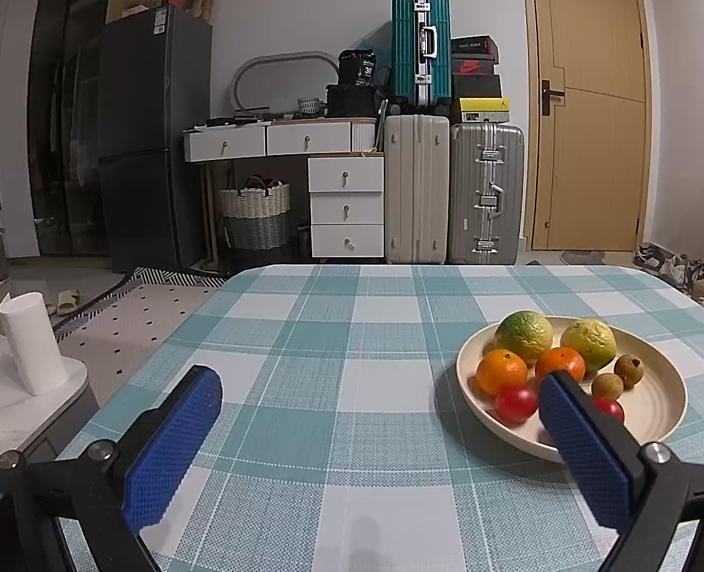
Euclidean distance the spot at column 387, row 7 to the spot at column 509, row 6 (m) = 0.83
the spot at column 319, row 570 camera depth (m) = 0.17
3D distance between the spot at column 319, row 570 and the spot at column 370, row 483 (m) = 0.08
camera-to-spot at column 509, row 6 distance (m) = 1.87
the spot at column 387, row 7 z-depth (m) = 2.00
